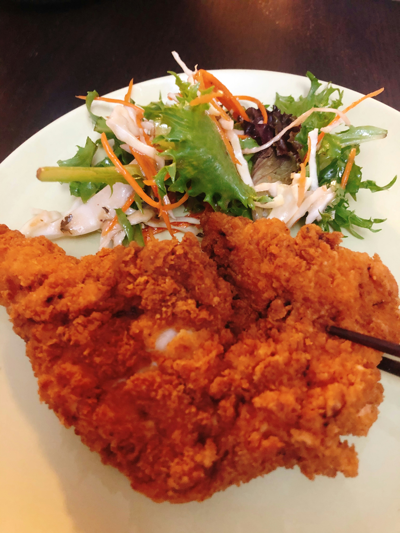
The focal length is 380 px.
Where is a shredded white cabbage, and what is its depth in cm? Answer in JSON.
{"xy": [297, 123], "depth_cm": 20.6}
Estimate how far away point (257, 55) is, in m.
0.282
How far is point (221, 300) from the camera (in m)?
0.153
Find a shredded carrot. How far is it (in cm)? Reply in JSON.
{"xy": [126, 173], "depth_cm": 19.6}
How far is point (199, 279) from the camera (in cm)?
15.2
